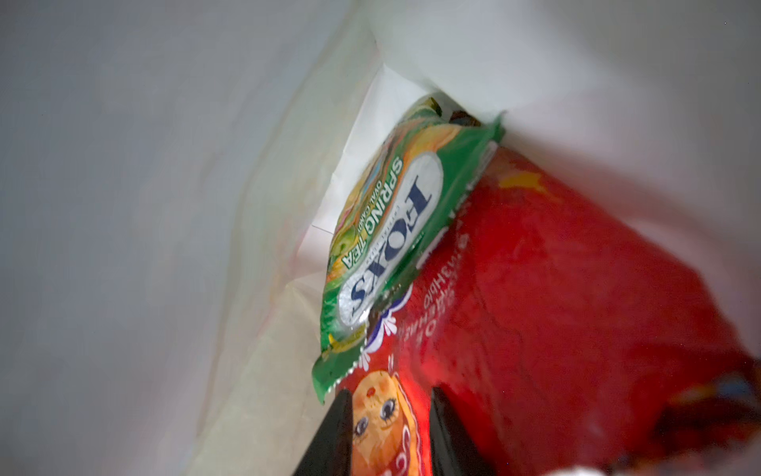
Does the green packet lie on the left-hand or right-hand side of the gripper?
=> right
Going 4 centimeters along the direction the fingers point: short of the green packet still?
=> Yes.
End effector frame, image vertical: up or down toward the green packet?
=> up
